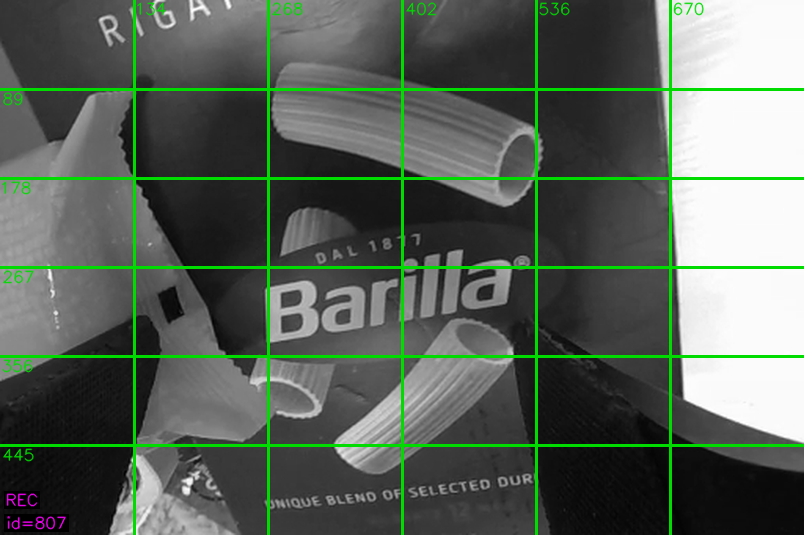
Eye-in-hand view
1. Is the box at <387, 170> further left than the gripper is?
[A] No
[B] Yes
[A]
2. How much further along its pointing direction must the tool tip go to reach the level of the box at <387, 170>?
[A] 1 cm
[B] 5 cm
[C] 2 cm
[C]
